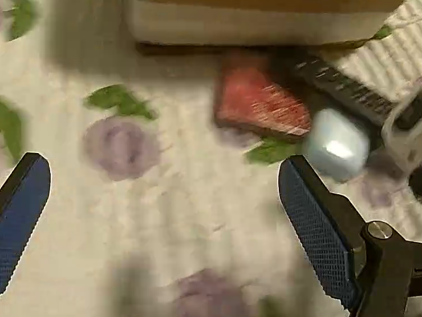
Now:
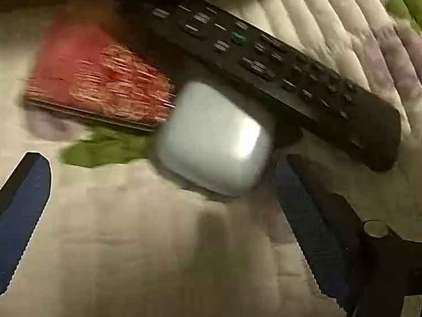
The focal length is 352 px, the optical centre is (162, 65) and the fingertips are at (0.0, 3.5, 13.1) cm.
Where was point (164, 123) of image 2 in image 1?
[307, 136]
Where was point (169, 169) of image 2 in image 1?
[312, 164]
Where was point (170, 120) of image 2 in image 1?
[311, 134]
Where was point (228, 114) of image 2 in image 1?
[344, 130]
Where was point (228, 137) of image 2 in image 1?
[346, 144]
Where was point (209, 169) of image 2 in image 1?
[336, 163]
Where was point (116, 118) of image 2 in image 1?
[279, 132]
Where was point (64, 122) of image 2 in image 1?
[245, 135]
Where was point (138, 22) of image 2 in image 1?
[281, 70]
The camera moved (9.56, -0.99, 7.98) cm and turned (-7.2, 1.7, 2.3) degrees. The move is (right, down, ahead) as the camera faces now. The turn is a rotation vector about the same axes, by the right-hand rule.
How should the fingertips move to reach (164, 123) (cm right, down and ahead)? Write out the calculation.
Match in image 1: (307, 136)
Lens distortion: too large to triangulate
Depth by eye ≈ 15.6 cm
Right of the camera = (x − centre x) × depth / focal length = (164 − 162) × 15.6 / 352 = 0.1 cm
Down from the camera = (y − centre y) × depth / focal length = (123 − 65) × 15.6 / 352 = 2.6 cm
From the fingertips = (right, down, depth) − fingertips = (0.1, 2.6, 15.6) − (0.0, 3.5, 13.1) = (0.1, -0.9, 2.5) cm
Between the fingers? no
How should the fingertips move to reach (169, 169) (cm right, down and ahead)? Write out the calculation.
Match in image 1: (312, 164)
Lens distortion: too large to triangulate
Depth by eye ≈ 14.8 cm
Right of the camera = (x − centre x) × depth / focal length = (169 − 162) × 14.8 / 352 = 0.3 cm
Down from the camera = (y − centre y) × depth / focal length = (169 − 65) × 14.8 / 352 = 4.4 cm
From the fingertips = (right, down, depth) − fingertips = (0.3, 4.4, 14.8) − (0.0, 3.5, 13.1) = (0.3, 0.9, 1.7) cm
Between the fingers? maybe
